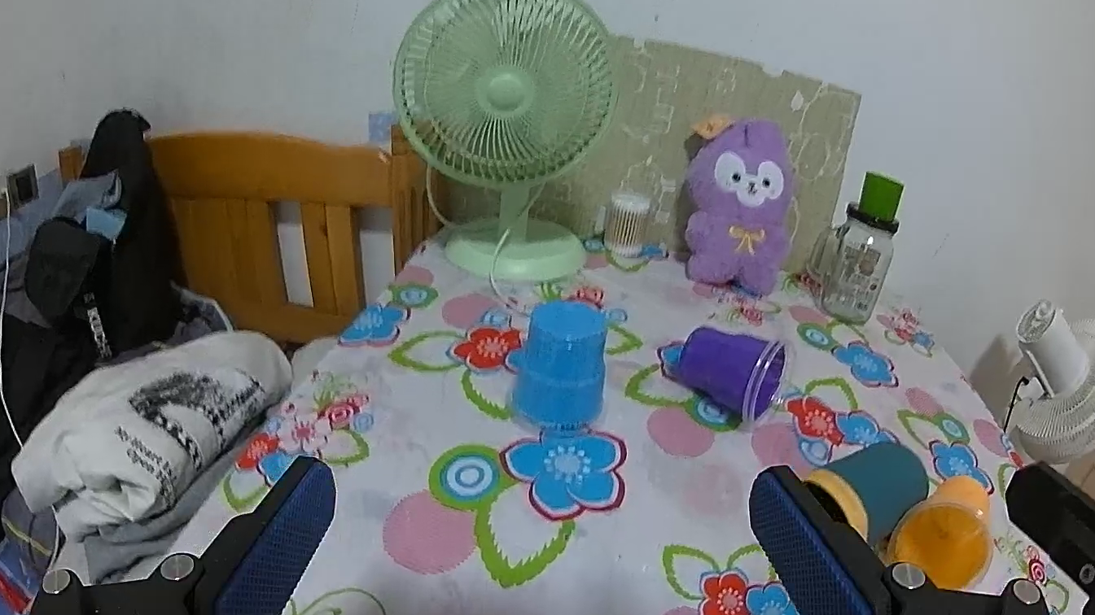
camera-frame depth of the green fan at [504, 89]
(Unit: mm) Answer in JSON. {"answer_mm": 417}
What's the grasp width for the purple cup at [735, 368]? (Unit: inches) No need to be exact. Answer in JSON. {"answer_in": 2}
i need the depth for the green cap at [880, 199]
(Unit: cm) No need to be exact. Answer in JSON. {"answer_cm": 48}
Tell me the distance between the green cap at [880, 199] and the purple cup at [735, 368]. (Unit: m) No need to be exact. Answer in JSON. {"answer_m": 0.33}
